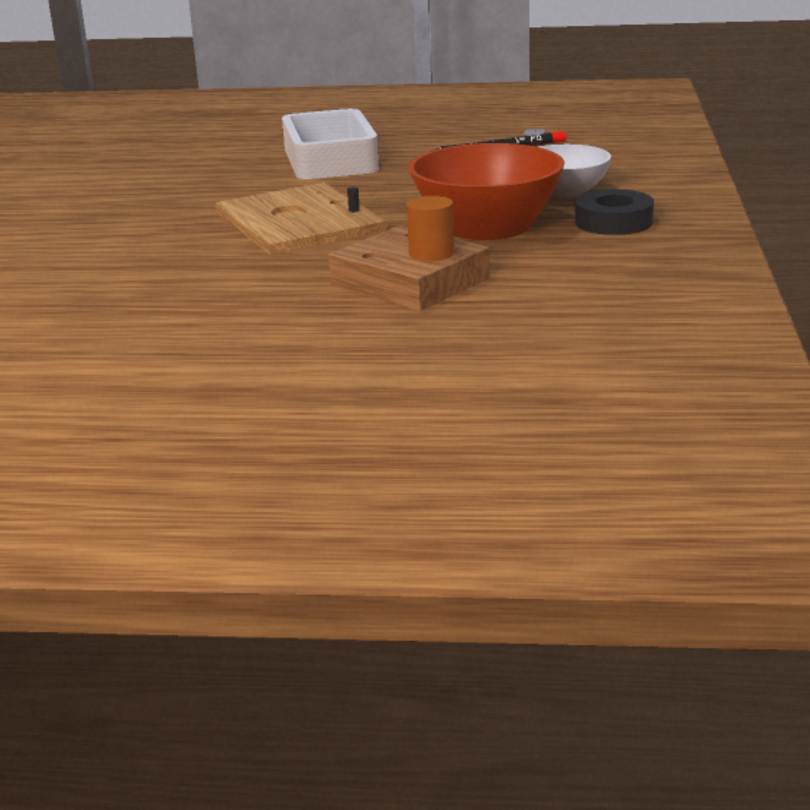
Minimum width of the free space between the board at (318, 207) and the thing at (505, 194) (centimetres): 3.6
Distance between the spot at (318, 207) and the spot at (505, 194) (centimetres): 19.0
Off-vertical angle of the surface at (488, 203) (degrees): 25
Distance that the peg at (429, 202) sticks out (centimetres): 3.9
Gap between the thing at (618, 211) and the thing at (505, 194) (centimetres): 2.2
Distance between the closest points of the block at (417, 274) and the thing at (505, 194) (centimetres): 4.0
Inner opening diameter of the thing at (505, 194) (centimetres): 12.0
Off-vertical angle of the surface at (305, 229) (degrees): 89
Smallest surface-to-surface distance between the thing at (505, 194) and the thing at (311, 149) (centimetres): 13.8
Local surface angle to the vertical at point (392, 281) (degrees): 0
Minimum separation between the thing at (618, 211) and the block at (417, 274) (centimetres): 13.0
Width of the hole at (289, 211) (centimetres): 3.2
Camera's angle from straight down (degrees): 64
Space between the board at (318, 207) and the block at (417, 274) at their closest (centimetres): 6.0
